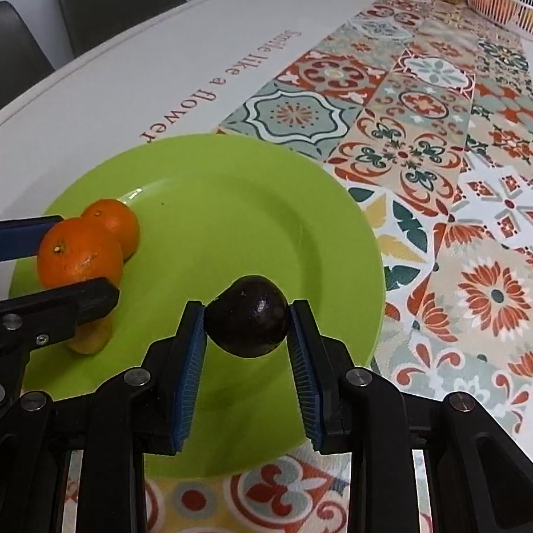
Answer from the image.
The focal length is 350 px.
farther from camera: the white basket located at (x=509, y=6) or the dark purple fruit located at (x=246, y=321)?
the white basket

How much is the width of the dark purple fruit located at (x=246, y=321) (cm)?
approximately 2.8 centimetres

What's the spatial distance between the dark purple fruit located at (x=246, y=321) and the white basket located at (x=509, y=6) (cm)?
approximately 75.6 centimetres

